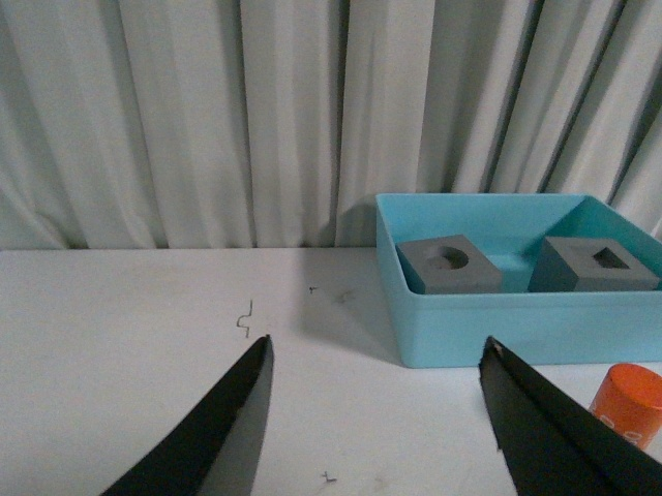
I need the approach-axis distance from the fingertips to the cube at x=573, y=264. Use a full sentence.
Answer:
The forward offset of the cube at x=573, y=264 from the gripper's fingertips along the gripper's pointing direction is 0.313 meters.
What planar move lines the claw up with the orange cylinder, no forward motion? Use a full sentence.
Answer:
Relative to where the gripper currently aims, the orange cylinder lies 0.212 meters to the right and 0.180 meters down.
Along the approach direction, how far is the blue box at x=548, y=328 past the fingertips? Use a full sentence.
Answer:
Depth-wise, along the approach, the blue box lies in front of the fingers by 0.232 meters.
